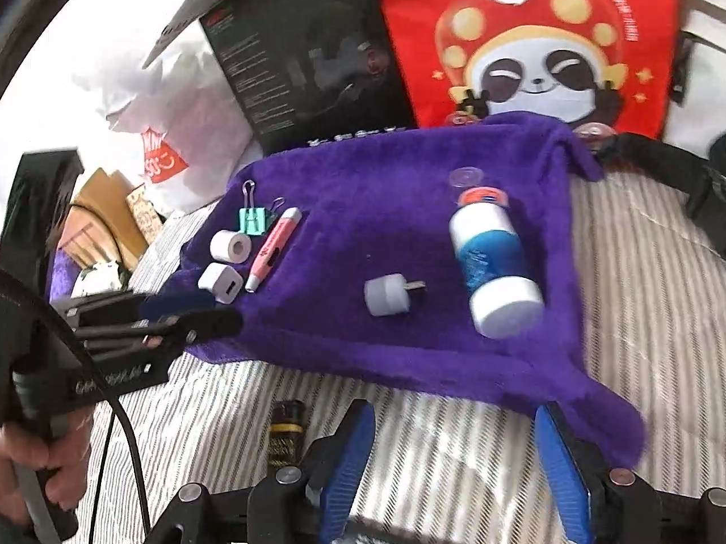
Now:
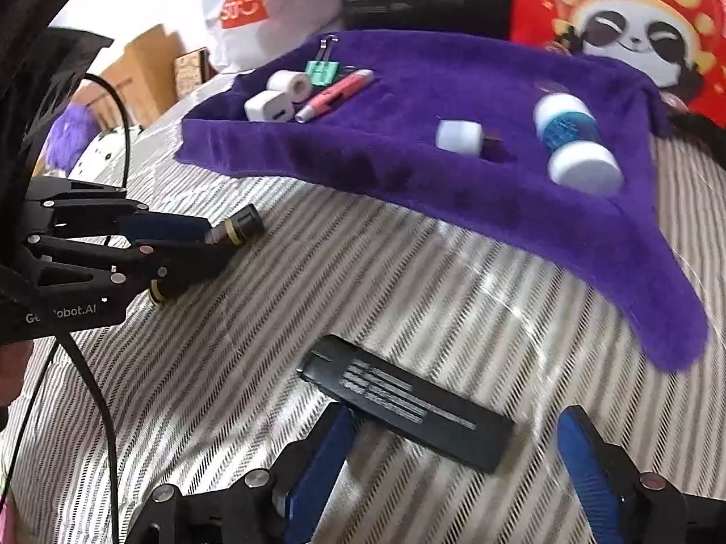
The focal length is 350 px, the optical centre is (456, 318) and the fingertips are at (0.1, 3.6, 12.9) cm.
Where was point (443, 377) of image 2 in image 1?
[426, 529]
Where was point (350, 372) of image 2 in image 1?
out of view
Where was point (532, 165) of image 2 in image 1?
[456, 315]
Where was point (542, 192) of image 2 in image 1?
[468, 371]
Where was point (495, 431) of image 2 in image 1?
out of view
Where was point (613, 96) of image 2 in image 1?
[531, 162]
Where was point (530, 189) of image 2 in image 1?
[458, 370]
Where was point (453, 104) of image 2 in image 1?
[380, 228]
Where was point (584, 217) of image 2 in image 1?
[506, 381]
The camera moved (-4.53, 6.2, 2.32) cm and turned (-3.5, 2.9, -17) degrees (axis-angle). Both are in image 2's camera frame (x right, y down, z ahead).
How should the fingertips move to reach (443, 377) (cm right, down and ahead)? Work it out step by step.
In image 1: (426, 529)
Lens distortion: too large to triangulate
Depth ≈ 12.9 cm
Right of the camera = (x - centre x) × depth / focal length = (443 - 456) × 12.9 / 350 = -0.5 cm
Down from the camera = (y - centre y) × depth / focal length = (377 - 318) × 12.9 / 350 = 2.2 cm
From the fingertips = (right, down, depth) - fingertips = (-0.5, 2.2, 12.9) - (0.1, 3.6, 12.9) = (-0.6, -1.4, 0.0) cm
Between the fingers? maybe
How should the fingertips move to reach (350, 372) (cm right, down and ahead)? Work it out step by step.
In image 1: out of view, so can't triangulate
Depth ≈ 11.8 cm
Right of the camera = (x - centre x) × depth / focal length = (350 - 456) × 11.8 / 350 = -3.6 cm
Down from the camera = (y - centre y) × depth / focal length = (372 - 318) × 11.8 / 350 = 1.8 cm
From the fingertips = (right, down, depth) - fingertips = (-3.6, 1.8, 11.8) - (0.1, 3.6, 12.9) = (-3.7, -1.8, -1.1) cm
Between the fingers? no
